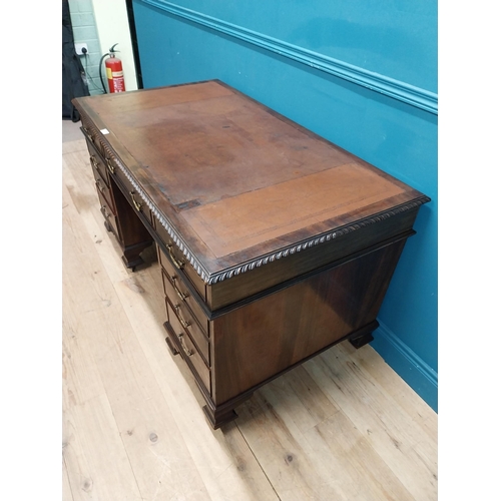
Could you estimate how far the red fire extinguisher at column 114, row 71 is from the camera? The camera is 4883 millimetres from the red fire extinguisher at column 114, row 71.
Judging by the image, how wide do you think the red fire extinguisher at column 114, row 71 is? Probably around 149 millimetres.
